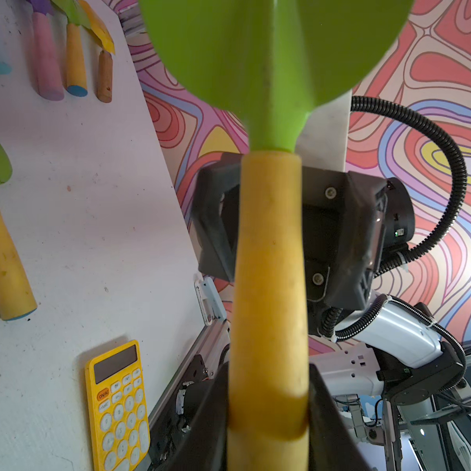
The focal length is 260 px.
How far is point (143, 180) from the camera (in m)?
0.520
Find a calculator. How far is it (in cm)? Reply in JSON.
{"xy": [119, 430], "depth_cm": 30.7}
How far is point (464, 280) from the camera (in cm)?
66.1
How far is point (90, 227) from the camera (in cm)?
35.8
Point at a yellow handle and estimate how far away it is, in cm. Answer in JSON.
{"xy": [269, 373], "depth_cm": 6.8}
